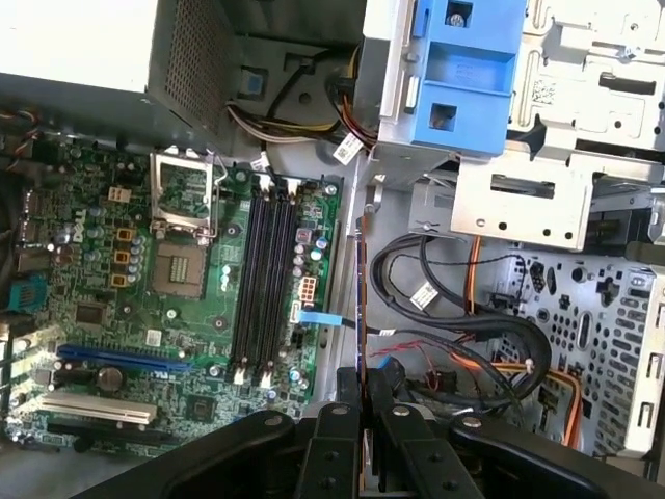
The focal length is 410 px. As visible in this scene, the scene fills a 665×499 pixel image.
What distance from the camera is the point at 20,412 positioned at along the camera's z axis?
0.333 m

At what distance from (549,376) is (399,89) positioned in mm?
190

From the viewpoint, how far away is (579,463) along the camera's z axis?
8.7 cm

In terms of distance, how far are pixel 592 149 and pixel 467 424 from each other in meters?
0.147

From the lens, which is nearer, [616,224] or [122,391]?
[616,224]

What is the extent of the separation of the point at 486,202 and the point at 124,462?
0.344 metres

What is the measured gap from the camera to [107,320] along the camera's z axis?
0.331m

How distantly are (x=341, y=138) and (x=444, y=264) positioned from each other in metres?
0.131

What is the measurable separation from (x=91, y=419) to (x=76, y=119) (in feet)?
0.760

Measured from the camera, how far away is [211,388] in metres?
0.334

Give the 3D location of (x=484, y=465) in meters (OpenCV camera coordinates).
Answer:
(0.037, 0.052, 0.100)

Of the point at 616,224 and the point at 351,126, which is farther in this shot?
the point at 351,126

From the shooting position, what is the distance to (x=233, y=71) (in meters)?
0.312

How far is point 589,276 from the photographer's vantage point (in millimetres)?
239

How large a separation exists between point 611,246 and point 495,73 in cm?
10.7

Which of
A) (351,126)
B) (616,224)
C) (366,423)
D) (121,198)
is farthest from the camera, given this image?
(121,198)

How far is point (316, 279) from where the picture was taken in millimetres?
329

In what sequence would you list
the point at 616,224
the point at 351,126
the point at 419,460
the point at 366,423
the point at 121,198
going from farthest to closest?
the point at 121,198 → the point at 351,126 → the point at 616,224 → the point at 366,423 → the point at 419,460

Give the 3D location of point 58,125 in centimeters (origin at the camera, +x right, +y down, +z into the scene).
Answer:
(-20.0, -9.4, 29.6)

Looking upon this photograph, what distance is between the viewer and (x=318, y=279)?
0.329 meters

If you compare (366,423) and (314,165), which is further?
(314,165)

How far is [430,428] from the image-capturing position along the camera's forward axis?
0.352 feet

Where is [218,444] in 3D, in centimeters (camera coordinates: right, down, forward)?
(-2.6, 4.4, 9.4)
